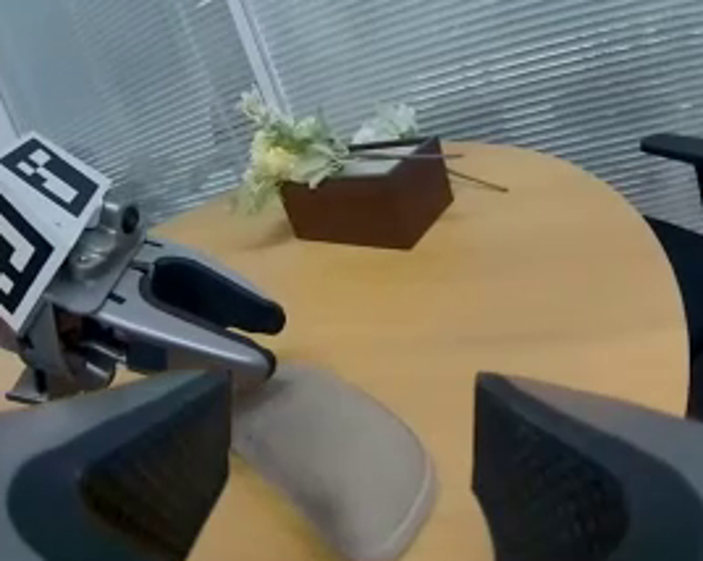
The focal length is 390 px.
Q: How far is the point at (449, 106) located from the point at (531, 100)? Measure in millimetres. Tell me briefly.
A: Looks like 180mm.
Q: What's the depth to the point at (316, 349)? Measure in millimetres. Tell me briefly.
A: Approximately 367mm.
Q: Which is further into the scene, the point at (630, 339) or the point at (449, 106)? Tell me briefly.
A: Farther: the point at (449, 106)
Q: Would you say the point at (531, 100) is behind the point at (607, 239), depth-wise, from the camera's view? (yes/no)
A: yes
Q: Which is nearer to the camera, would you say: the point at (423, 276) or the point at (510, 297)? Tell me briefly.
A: The point at (510, 297).
